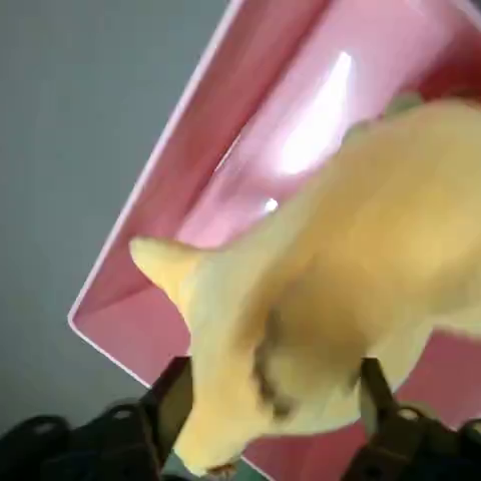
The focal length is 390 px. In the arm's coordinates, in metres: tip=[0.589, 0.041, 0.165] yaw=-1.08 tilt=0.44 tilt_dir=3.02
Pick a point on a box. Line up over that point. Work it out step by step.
Box: at (291, 72)
Spot straight below the gripper: (277, 372)
Gap right in the image ≈ -0.043 m, after correcting for the viewing angle (in raw pixels, the point is right of the landing spot)
Gap up in the image ≈ 0.100 m
Image right, in the arm's axes = (cos(yaw), sin(yaw)) = (cos(-1.08), sin(-1.08)) = (0.471, -0.882)
Image up, in the arm's axes = (-sin(yaw), cos(yaw)) = (0.882, 0.471)
Move = gap right × image right + gap up × image up = -0.043 × (0.471, -0.882) + 0.100 × (0.882, 0.471) = (0.068, 0.085) m
Target = tip + move = (0.589, 0.041) + (0.068, 0.085) = (0.657, 0.126) m
Length of the move = √(0.068² + 0.085²) = 0.109 m
Lined up before moving (within 0.02 m)? 0.109 ≥ 0.02, so no
